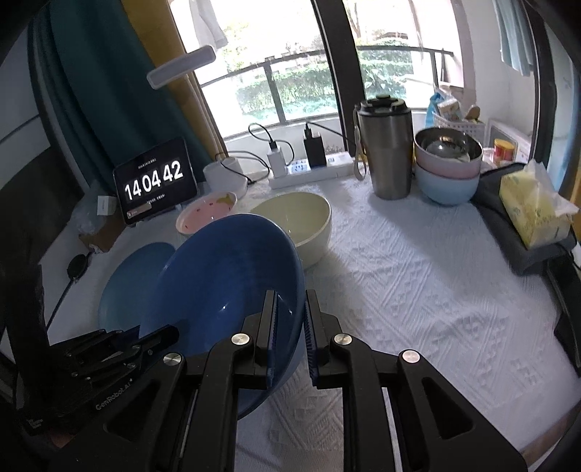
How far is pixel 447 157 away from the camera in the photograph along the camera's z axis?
27.6cm

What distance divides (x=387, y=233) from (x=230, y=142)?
2.003m

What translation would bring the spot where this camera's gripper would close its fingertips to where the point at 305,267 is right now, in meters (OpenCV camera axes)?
(0.022, 0.002, 0.148)

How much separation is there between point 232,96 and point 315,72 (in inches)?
30.86

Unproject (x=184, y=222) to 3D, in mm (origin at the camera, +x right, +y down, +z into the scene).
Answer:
(-191, -26, 382)

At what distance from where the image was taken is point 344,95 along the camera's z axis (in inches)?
18.48

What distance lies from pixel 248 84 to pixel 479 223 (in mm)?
2044

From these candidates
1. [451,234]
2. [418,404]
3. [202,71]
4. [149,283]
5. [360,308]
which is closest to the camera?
[418,404]

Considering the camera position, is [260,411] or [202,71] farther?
[202,71]

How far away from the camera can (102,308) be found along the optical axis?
10.92 inches

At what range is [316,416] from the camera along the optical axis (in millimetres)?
154

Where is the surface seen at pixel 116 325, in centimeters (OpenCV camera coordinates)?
(-28.1, 14.5, 26.4)

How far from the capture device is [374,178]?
0.353 metres

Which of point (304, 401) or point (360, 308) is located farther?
point (360, 308)

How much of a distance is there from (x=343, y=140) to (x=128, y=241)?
26.05 inches

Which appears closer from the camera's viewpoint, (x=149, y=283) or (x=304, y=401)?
(x=304, y=401)

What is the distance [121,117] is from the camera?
424 millimetres

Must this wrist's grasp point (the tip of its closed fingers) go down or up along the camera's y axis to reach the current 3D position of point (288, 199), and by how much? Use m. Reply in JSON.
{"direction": "up", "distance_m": 0.091}

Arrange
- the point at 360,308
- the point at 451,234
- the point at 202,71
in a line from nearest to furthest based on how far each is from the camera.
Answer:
the point at 360,308
the point at 451,234
the point at 202,71

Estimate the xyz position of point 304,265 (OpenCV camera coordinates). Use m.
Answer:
(0.021, 0.035, 0.271)

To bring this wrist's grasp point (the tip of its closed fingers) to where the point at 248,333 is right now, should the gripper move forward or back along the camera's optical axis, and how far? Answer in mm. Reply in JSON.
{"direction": "back", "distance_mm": 45}

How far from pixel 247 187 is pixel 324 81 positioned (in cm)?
170.3

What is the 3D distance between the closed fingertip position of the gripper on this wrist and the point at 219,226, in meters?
0.098

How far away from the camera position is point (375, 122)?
0.274 m

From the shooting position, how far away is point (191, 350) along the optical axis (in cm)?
16.7

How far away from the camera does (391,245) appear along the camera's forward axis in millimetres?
283

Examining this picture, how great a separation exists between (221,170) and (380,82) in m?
1.877
